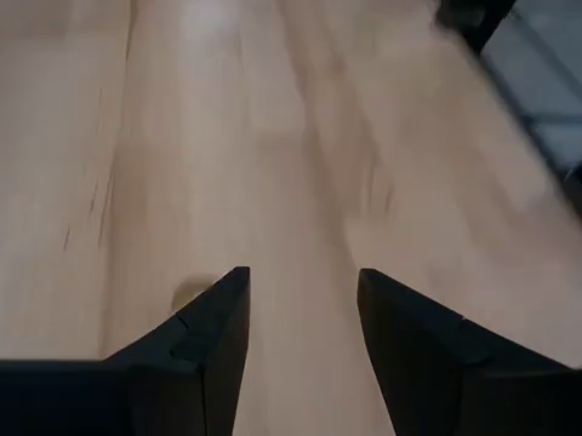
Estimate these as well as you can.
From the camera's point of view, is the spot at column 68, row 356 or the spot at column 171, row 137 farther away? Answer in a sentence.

Looking at the spot at column 171, row 137 and the spot at column 68, row 356, the one further back is the spot at column 171, row 137.

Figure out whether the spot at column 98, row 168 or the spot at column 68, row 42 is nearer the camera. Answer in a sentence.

For the spot at column 68, row 42 versus the spot at column 98, row 168, closer to the camera is the spot at column 98, row 168.

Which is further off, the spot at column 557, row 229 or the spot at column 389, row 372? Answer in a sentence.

Of the spot at column 557, row 229 and the spot at column 389, row 372, the one with the larger depth is the spot at column 557, row 229.

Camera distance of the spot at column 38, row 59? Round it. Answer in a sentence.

The spot at column 38, row 59 has a depth from the camera of 0.27 meters.

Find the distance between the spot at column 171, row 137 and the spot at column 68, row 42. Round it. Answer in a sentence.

A string stretched from the spot at column 171, row 137 to the spot at column 68, row 42 would measure 0.12 meters.

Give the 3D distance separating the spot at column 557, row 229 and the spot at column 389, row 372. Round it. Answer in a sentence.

The direct distance between the spot at column 557, row 229 and the spot at column 389, row 372 works out to 0.28 meters.

